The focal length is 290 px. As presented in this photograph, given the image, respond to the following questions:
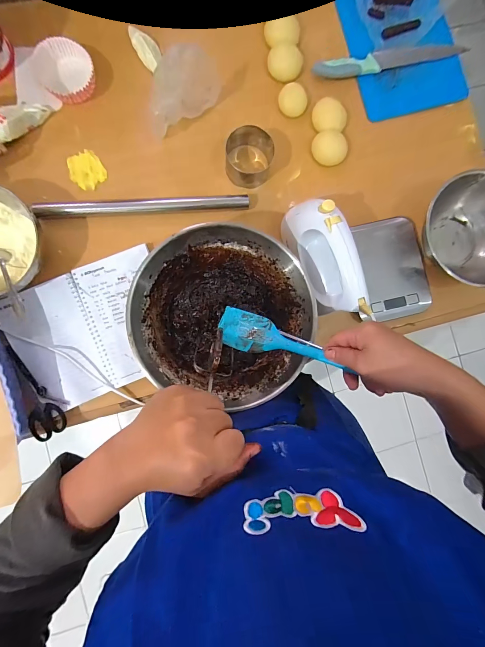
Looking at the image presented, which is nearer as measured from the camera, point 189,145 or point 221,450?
point 221,450

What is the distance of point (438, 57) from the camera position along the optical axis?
539mm

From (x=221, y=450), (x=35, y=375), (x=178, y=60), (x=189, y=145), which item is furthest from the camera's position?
(x=189, y=145)

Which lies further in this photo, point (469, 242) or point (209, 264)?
point (469, 242)

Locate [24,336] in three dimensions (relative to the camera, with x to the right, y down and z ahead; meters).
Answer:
(-0.357, 0.022, 0.476)

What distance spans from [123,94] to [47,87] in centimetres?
13.2

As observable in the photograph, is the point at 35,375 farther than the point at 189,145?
No

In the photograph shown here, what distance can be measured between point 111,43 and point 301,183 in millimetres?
403

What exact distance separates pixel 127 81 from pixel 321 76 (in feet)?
1.138

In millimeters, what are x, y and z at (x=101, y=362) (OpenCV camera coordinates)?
(-235, 64, 483)

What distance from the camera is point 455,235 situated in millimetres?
545

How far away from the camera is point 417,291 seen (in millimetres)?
516

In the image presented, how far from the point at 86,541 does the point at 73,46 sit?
689 millimetres

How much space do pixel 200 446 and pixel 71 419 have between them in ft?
1.248

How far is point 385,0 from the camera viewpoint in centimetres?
55.3

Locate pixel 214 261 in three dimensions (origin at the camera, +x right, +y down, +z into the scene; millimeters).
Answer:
(-47, -102, 478)

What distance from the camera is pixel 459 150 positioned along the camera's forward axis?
0.534 meters

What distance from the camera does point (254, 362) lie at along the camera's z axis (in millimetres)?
490

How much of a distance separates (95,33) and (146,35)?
0.314 feet

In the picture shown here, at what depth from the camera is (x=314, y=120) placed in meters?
0.523

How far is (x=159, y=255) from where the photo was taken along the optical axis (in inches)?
16.29

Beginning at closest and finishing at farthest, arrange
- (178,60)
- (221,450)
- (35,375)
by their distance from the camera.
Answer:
(221,450) < (178,60) < (35,375)

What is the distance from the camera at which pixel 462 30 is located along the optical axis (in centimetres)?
154.7
